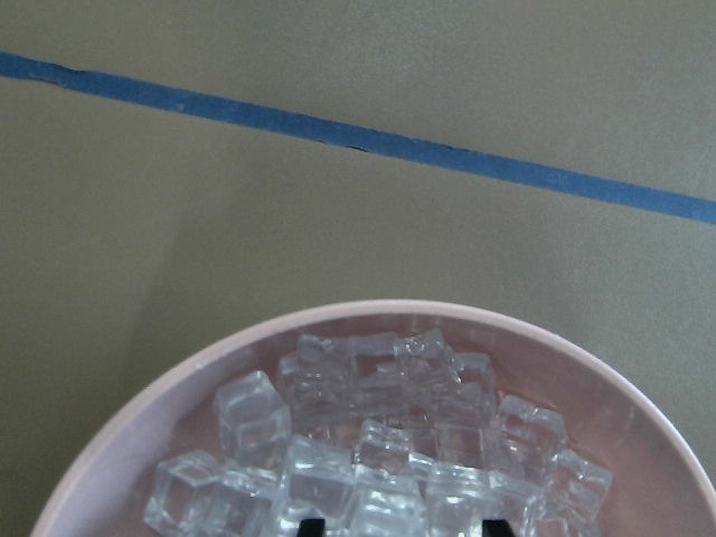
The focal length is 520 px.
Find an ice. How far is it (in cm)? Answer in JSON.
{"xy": [254, 416], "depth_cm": 18.6}
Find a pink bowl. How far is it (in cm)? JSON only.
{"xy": [662, 495], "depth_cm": 15.8}
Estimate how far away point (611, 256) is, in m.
0.24
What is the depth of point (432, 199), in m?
0.23
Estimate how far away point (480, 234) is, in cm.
23.4
